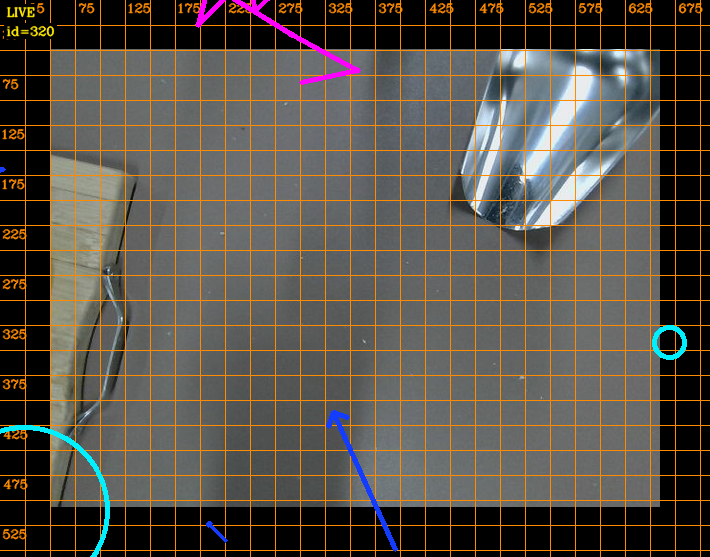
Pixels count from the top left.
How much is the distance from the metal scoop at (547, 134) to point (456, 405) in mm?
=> ~178mm.
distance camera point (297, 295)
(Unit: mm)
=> ~294mm.
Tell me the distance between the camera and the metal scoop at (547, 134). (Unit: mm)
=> ~267mm.
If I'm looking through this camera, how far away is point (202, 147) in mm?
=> ~300mm.
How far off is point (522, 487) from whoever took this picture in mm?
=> ~284mm.
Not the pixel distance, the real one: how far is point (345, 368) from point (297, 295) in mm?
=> ~58mm.
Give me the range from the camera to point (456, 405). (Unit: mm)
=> ~287mm.
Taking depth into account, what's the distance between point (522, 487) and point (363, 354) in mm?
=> ~133mm.
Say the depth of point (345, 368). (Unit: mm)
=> ~291mm.
